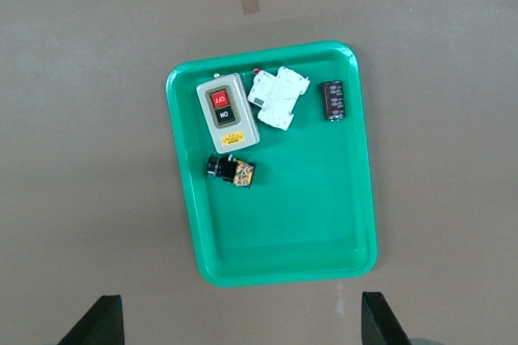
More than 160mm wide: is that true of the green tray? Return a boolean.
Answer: True
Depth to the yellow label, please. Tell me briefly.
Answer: About 538mm.
